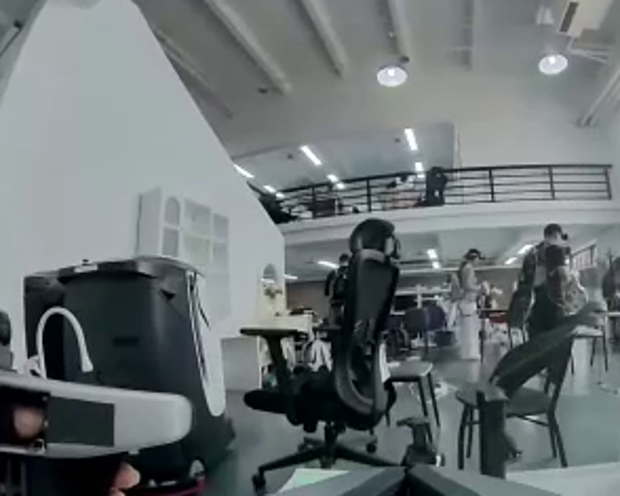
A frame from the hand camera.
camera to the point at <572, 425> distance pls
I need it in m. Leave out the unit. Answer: 1.27
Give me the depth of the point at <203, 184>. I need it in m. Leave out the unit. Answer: 3.66
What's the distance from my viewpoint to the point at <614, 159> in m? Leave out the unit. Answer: 4.28
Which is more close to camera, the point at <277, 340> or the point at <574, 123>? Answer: point at <277, 340>
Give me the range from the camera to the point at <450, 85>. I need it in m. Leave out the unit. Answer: 5.79
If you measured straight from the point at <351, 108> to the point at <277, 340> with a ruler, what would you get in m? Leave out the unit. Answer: 6.27
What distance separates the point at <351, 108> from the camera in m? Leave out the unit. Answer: 6.49
